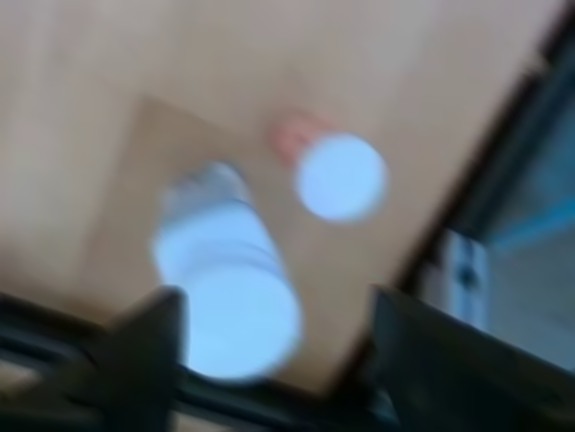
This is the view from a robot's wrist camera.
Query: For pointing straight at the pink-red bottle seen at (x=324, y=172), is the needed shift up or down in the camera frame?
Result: up
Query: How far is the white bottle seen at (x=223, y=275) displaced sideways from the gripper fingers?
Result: 0.5 inches to the left
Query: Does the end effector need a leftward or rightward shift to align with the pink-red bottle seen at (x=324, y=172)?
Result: right
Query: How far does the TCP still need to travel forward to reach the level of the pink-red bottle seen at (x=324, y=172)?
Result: roughly 1.8 inches
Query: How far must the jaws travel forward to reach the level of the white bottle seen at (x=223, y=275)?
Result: roughly 0.9 inches
